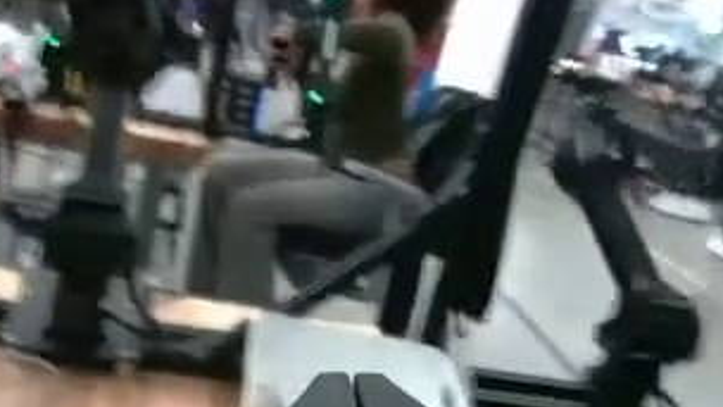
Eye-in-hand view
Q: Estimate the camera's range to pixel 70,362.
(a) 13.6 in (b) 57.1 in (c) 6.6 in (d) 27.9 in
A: (d)
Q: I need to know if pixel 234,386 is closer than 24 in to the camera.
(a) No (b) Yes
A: (a)
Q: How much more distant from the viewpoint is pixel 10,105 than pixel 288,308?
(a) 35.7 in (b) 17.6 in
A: (a)
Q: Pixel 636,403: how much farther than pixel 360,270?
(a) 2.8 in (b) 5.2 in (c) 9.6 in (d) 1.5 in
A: (b)
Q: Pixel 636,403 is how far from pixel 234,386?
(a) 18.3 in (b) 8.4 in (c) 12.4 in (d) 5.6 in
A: (a)
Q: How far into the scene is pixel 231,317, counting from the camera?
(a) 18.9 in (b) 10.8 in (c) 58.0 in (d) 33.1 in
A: (d)
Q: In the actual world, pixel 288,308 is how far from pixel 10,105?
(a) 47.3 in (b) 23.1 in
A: (a)
